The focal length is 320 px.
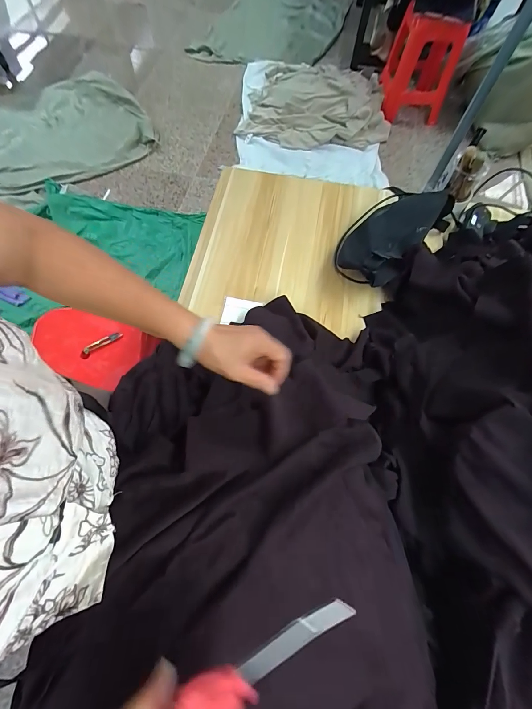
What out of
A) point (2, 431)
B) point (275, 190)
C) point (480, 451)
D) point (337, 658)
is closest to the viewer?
point (2, 431)

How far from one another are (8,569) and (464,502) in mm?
471

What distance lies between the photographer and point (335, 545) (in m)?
0.352

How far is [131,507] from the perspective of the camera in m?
0.392

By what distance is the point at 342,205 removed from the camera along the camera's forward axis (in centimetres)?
75.4

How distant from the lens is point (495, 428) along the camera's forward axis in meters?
0.397

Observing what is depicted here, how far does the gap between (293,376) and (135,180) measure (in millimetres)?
1745

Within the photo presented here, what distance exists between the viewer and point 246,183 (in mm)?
792

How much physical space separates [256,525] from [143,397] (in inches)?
10.74

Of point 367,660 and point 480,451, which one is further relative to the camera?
point 480,451

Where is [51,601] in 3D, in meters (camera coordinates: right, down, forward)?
(-0.224, 0.258, 0.331)

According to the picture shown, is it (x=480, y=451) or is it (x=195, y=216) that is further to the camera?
(x=195, y=216)

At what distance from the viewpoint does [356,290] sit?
66.9 cm

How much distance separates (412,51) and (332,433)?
8.473 feet

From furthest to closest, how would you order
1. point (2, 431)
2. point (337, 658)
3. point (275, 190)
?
1. point (275, 190)
2. point (337, 658)
3. point (2, 431)

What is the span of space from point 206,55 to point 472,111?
2.170 metres

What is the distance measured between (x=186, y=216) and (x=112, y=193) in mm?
422

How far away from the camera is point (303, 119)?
76.80 inches

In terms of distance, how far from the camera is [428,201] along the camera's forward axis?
0.659 metres

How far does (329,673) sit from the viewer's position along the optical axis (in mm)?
317

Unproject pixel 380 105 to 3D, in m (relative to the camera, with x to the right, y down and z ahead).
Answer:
(0.746, -1.624, 2.076)

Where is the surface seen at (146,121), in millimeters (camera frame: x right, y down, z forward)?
(-679, -1321, 1804)
